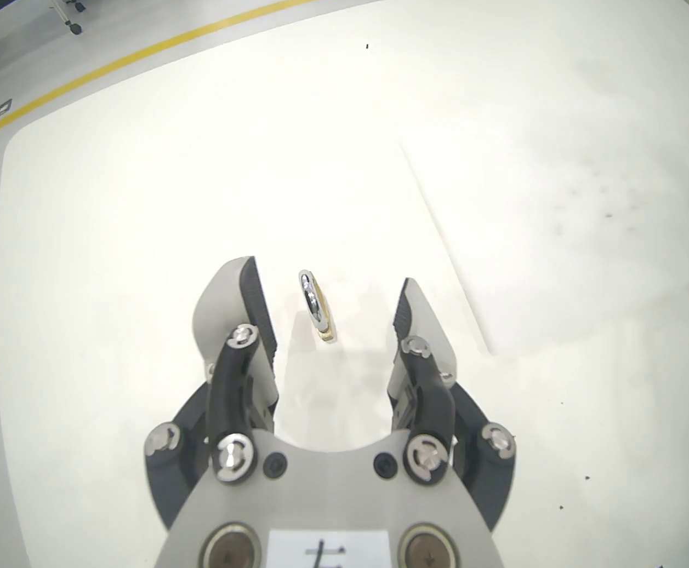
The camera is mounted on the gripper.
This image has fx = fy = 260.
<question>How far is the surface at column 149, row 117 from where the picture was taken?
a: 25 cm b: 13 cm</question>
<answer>a</answer>
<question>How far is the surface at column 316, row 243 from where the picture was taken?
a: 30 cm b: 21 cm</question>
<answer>b</answer>
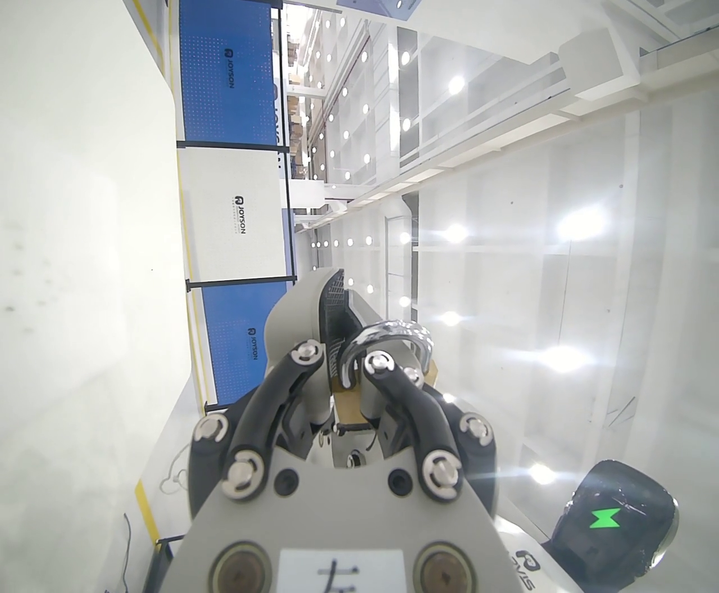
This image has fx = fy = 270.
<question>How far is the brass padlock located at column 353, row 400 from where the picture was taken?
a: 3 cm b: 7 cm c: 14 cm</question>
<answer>c</answer>
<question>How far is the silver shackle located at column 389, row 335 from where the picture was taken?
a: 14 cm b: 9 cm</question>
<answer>a</answer>
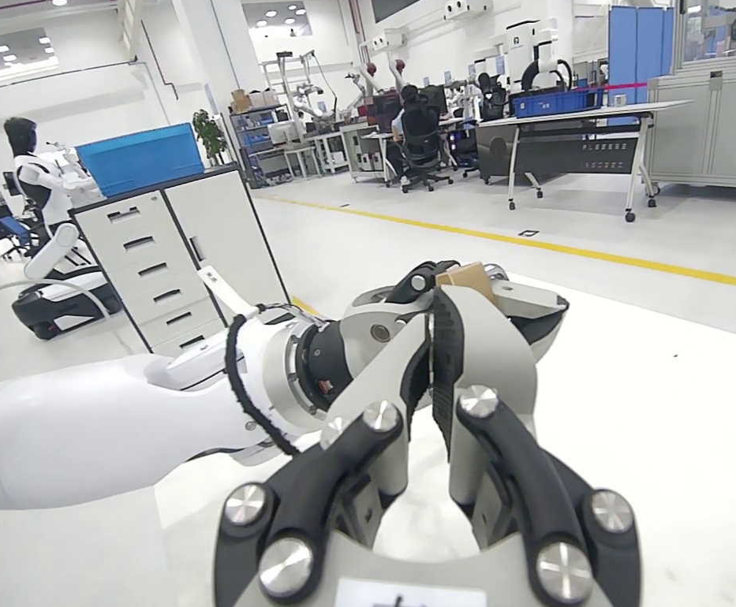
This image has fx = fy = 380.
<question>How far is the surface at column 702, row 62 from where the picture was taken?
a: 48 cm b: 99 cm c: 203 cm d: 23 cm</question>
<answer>c</answer>
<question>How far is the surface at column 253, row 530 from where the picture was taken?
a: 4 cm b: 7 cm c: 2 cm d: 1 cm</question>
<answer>b</answer>
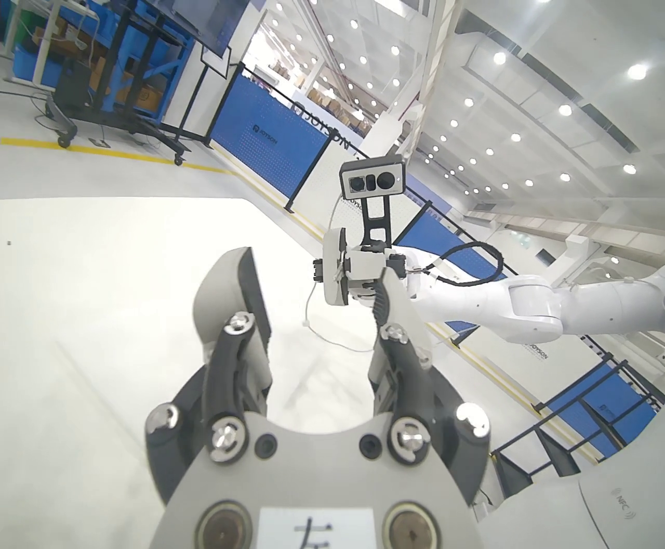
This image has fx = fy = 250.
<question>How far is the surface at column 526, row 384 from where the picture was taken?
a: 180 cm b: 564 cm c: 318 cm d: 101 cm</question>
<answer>c</answer>
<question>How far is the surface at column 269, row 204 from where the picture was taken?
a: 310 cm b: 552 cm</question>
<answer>a</answer>
